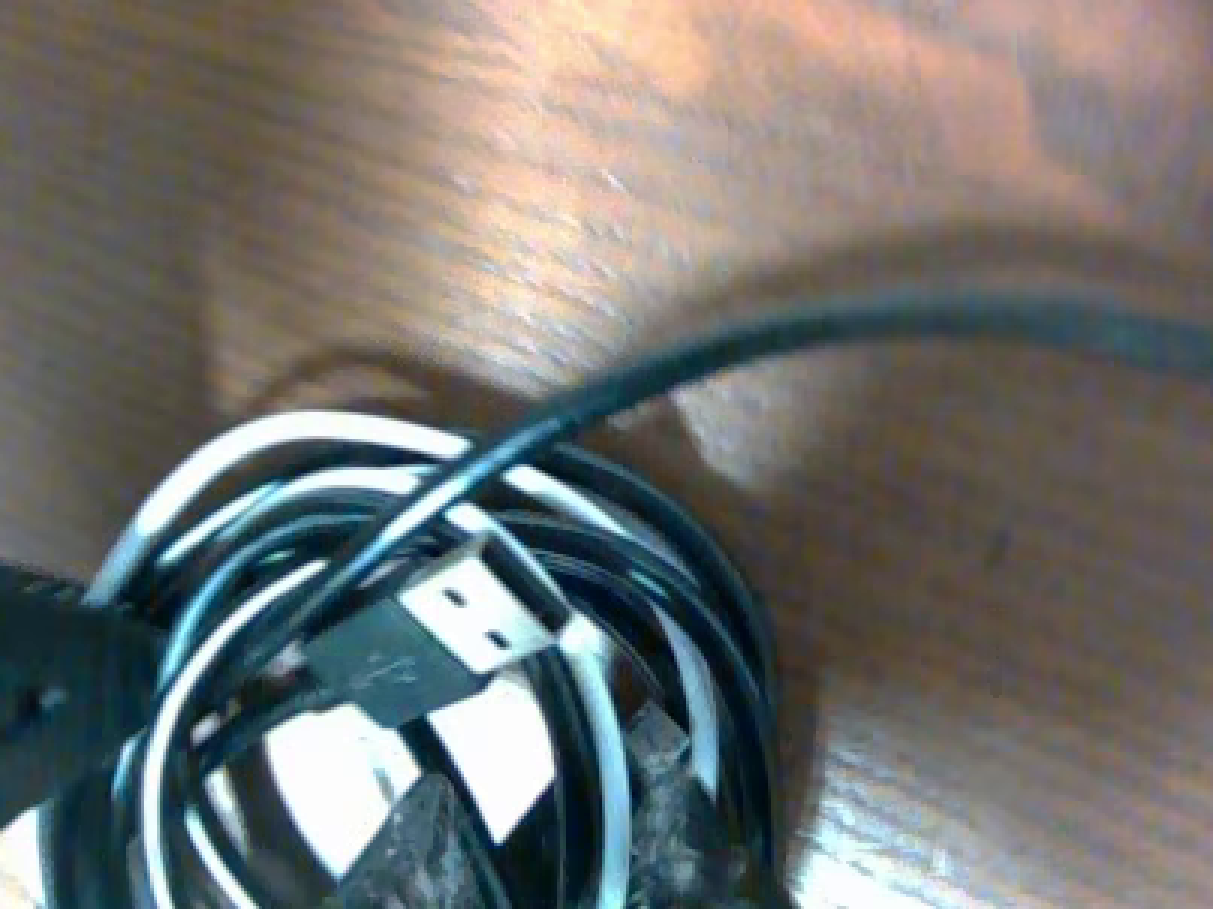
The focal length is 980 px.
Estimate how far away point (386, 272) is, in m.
0.124
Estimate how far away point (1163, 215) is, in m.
0.099
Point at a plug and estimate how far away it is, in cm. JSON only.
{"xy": [471, 615], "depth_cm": 10.8}
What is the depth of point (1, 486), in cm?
14.6
